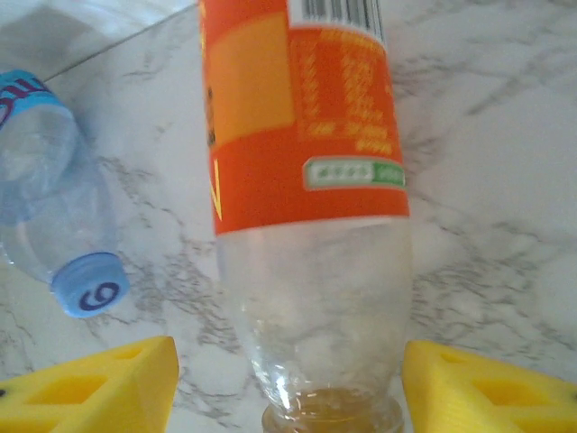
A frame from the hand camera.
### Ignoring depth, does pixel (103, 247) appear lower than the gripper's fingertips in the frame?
No

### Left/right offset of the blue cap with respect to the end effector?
Left: 9.4 cm

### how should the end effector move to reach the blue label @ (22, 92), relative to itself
Left: 16.1 cm, up: 5.3 cm and forward: 15.1 cm

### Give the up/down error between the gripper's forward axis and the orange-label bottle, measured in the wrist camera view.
Up: 5.5 cm

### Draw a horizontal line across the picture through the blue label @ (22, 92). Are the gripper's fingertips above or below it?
Below

